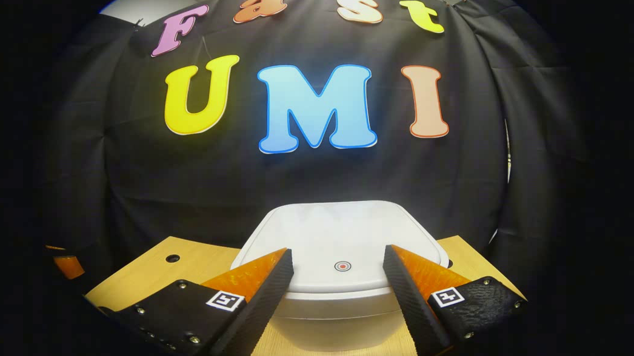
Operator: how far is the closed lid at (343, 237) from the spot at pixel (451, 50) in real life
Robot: 0.872 meters
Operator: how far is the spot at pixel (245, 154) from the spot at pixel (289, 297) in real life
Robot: 0.490 meters
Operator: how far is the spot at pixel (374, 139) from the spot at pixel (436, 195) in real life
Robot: 0.333 meters
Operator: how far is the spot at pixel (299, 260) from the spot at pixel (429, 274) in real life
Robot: 0.113 meters
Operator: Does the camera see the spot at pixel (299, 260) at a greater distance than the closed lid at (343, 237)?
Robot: No
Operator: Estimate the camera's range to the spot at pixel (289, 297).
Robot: 0.120 meters
